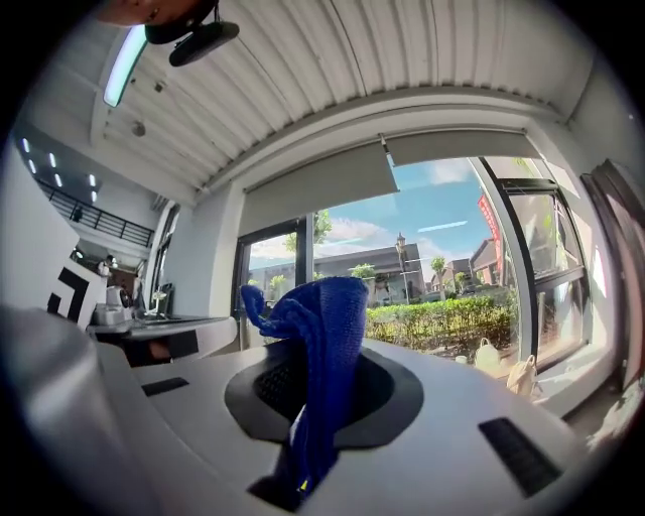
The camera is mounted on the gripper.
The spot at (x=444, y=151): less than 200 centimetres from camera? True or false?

True.

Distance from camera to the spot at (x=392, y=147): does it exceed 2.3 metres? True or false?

False.

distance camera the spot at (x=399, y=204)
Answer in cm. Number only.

117.2

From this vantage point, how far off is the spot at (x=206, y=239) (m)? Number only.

1.566

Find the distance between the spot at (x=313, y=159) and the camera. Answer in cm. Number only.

142.9

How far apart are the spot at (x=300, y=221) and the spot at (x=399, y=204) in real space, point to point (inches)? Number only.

34.8

